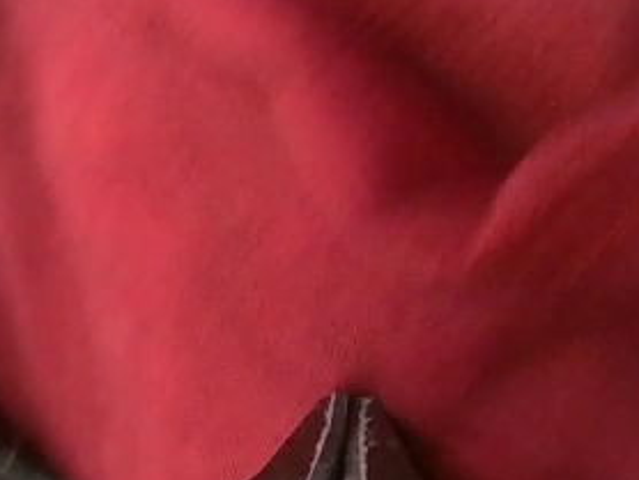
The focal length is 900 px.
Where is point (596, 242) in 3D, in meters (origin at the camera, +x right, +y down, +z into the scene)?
(0.034, 0.000, 0.108)

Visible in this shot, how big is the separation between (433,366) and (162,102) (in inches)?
2.82

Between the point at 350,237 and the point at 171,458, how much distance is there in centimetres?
8.7

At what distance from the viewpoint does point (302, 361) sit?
157 millimetres

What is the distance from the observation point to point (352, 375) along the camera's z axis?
0.148 meters

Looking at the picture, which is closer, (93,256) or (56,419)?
(93,256)

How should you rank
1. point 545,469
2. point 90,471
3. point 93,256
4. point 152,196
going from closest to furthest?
point 545,469
point 152,196
point 93,256
point 90,471

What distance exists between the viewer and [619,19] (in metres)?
0.104

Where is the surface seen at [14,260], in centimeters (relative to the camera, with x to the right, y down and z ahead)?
(-7.5, 0.6, 22.9)

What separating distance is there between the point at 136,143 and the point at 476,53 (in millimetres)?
79

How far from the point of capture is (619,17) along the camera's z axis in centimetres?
10.4

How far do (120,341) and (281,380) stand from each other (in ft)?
0.188

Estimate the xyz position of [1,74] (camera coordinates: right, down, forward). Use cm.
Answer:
(-6.9, -3.6, 20.5)

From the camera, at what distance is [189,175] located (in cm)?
16.9

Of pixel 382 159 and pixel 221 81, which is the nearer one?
pixel 382 159

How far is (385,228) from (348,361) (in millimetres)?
27

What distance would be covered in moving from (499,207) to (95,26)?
0.094 meters

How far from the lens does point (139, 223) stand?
0.608 ft

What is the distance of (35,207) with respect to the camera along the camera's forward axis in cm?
21.5

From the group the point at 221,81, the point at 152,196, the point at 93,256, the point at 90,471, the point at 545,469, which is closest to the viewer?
the point at 545,469

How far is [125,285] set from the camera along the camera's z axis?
196 mm

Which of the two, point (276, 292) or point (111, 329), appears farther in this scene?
point (111, 329)

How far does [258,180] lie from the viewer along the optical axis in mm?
154
